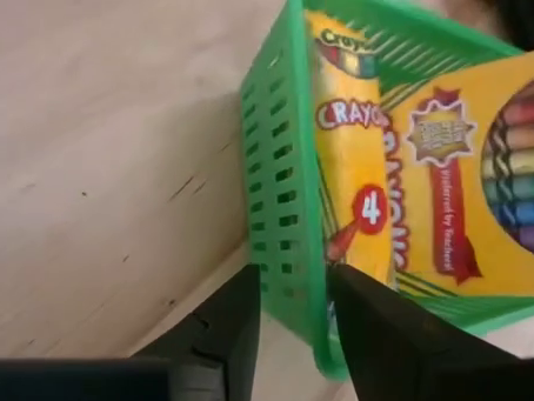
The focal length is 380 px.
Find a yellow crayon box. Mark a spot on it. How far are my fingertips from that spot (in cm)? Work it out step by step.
Where the fingertips would meet: at (305, 279), depth ≈ 10.9 cm
Yellow crayon box: at (509, 200), depth ≈ 13.3 cm
Ahead = object depth - fingertip depth = 13.3 - 10.9 = 2.4 cm
Right of the fingertips ≈ 7.4 cm
Down from the fingertips ≈ -2.4 cm
Total distance = √(ahead² + right² + down²) = √(2.4² + 7.4² + (-2.4)²) = 8.1 cm
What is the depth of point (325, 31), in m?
0.119
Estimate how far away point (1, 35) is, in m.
0.115
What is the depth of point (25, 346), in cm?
10.9
